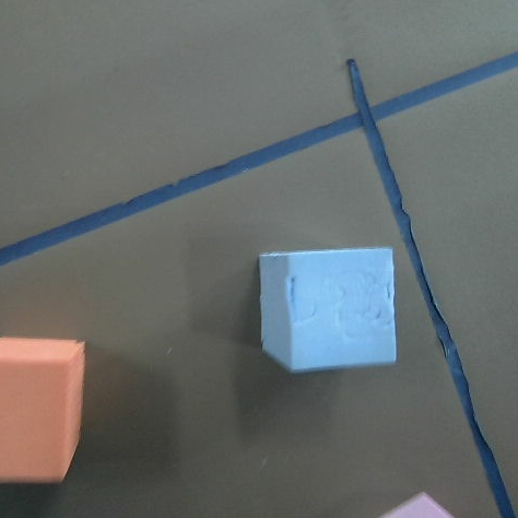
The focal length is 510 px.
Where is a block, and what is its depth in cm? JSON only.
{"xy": [327, 299], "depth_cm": 23.7}
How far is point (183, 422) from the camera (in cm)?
29.3
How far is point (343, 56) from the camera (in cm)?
29.2
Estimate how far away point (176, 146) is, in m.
0.29
